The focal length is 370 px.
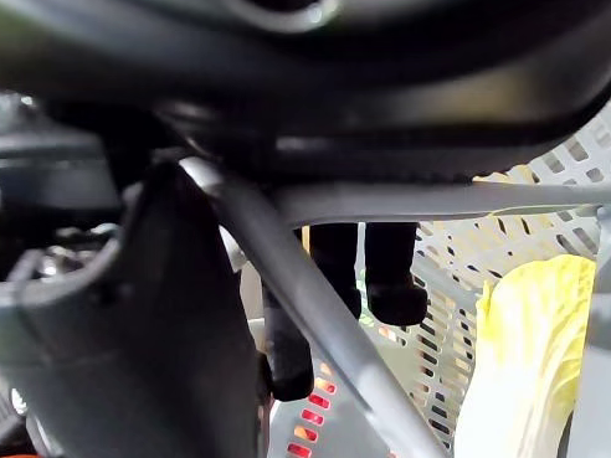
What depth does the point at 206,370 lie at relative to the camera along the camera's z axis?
0.059 meters

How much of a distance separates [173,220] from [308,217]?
0.026 meters

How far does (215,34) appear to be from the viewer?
0.041 meters

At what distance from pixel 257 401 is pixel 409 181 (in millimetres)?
57

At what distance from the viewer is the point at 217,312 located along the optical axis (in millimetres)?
61

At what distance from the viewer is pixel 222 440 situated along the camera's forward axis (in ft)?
0.215

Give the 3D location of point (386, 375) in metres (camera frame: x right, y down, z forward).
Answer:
(0.014, 0.026, 0.064)

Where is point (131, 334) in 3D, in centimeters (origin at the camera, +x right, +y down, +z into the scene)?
(-2.1, 1.3, 4.6)

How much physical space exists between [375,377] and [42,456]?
4.48 inches

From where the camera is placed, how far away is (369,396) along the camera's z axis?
0.204ft

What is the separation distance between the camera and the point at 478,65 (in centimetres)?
4.5

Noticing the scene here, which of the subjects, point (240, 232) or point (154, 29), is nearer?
point (154, 29)

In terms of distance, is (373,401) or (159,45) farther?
(373,401)

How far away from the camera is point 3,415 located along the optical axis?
142 millimetres

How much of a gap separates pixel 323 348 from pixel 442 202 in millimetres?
39

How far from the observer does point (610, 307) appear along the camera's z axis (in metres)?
0.117

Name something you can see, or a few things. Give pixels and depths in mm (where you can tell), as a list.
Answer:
- grey handle (347, 374): 63 mm
- Chinese cabbage (522, 374)
